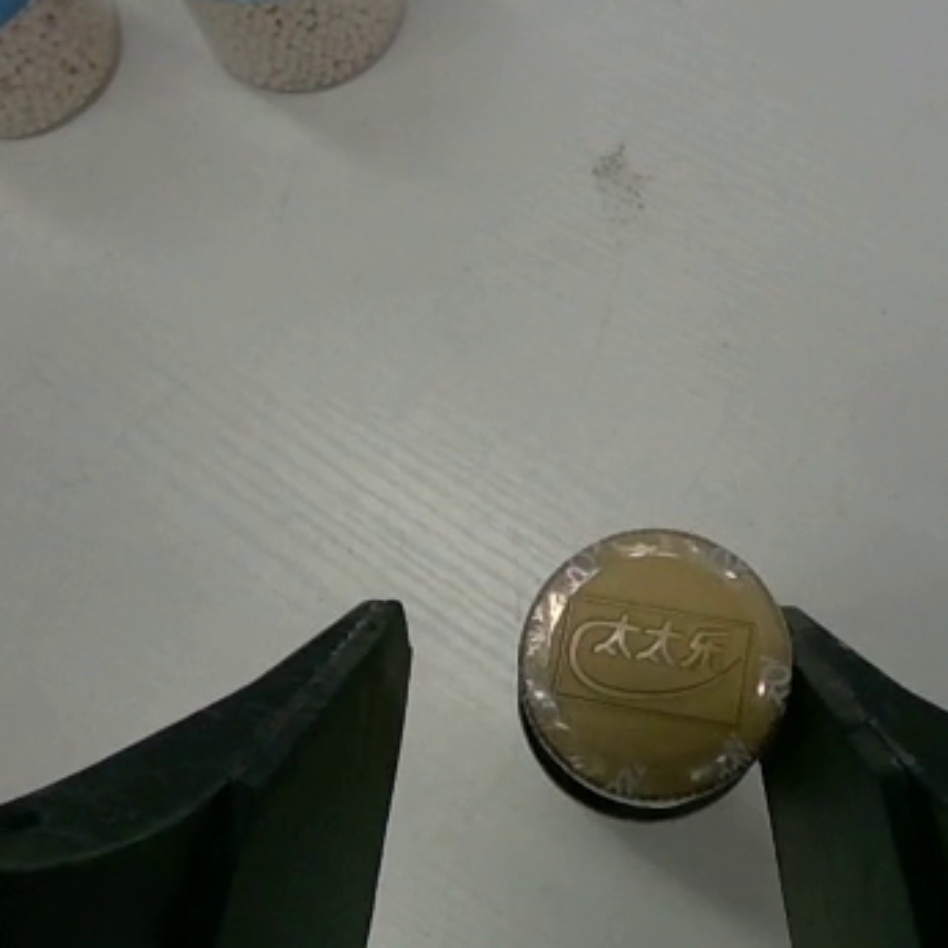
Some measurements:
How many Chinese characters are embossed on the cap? Three characters
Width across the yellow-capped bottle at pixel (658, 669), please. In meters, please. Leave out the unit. 0.027
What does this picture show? A round container with a gold-brown cap sits between two dark gripper fingers on a pale surface, with two containers of small beige granules partly visible at the top left.
